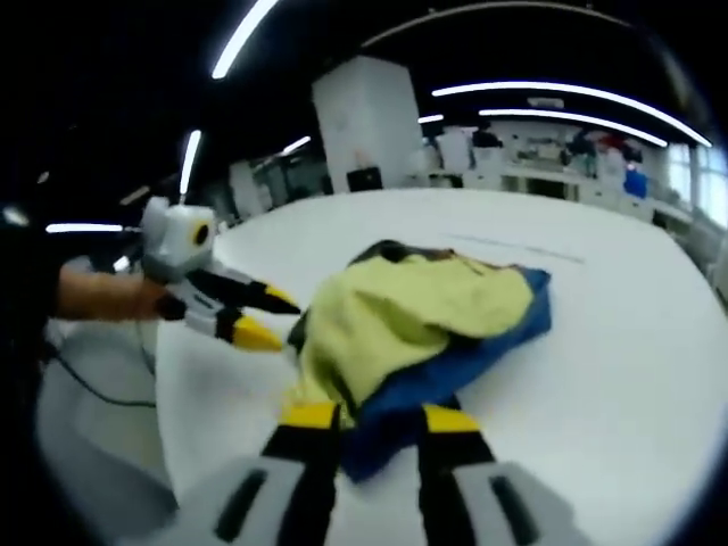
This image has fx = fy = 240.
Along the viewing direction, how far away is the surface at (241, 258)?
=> It's 0.63 m away.
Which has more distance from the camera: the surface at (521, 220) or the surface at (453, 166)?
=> the surface at (453, 166)
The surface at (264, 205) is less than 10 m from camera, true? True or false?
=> True.
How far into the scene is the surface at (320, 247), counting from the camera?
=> The camera is 0.55 m from the surface at (320, 247).
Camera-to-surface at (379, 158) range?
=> 2.58 m from the camera.
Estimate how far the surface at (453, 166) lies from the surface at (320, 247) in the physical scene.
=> It comes to 2.25 m.
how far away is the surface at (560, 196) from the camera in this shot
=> 2.16 m, roughly.
